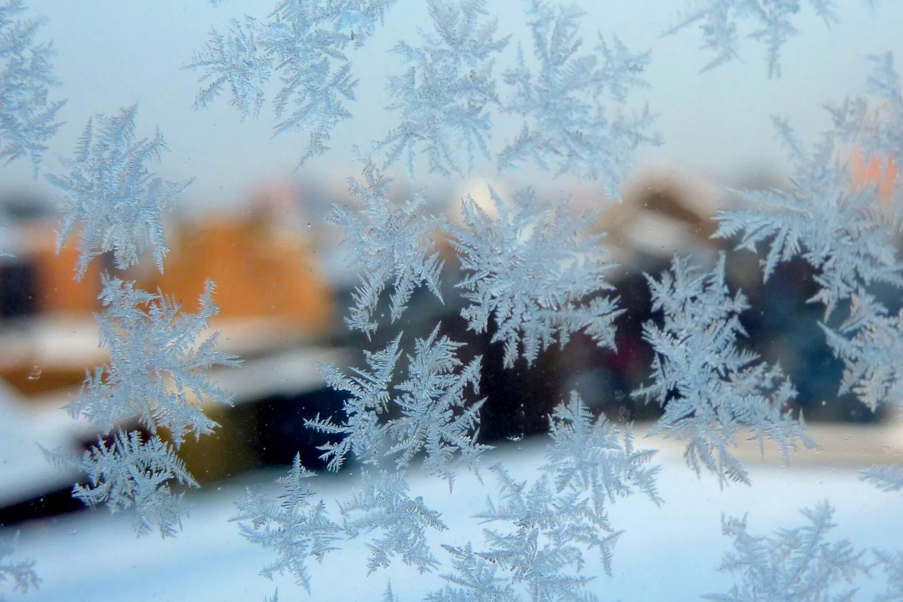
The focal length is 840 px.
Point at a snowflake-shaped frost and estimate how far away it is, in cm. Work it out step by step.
Position in the image: (711, 371)
Edge pixels: (671, 262), (746, 480)
Apparent span = √((746 - 671)² + (480 - 262)²) = 231 px
True span ≈ 2.7 cm
Distance = focal length × true span / apparent span = 840 × 2.7 / 231 = 9.8 cm
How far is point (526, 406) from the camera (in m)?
0.10
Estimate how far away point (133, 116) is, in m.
0.10
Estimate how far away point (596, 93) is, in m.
0.10
